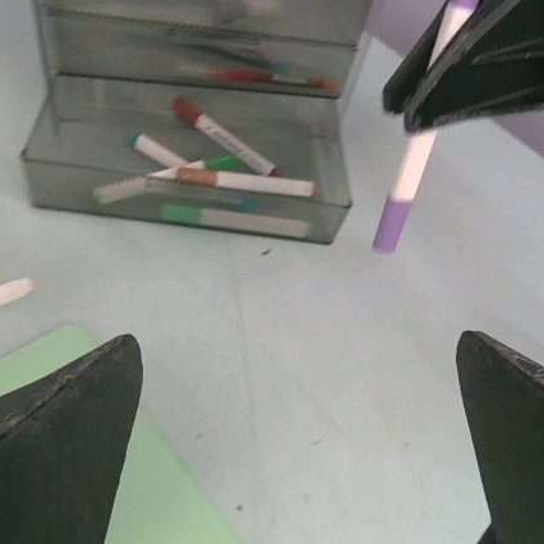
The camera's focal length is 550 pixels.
Were the two exactly the same model, which would appear bigger in this gripper's view, the red-capped marker located at x=185, y=109 or the purple marker located at x=460, y=10?
=> The purple marker
Suppose we store range-from-camera for the red-capped marker located at x=185, y=109 and the purple marker located at x=460, y=10. Which gets the minimum of the two ranges, the purple marker located at x=460, y=10 or the red-capped marker located at x=185, y=109?
=> The purple marker
In a horizontally flipped copy of this photo, is the red-capped marker located at x=185, y=109 to the left or right of the purple marker located at x=460, y=10?
=> Right
Coming at the red-capped marker located at x=185, y=109 from the side nearest the gripper: is that from the left or right in the image?
=> Right
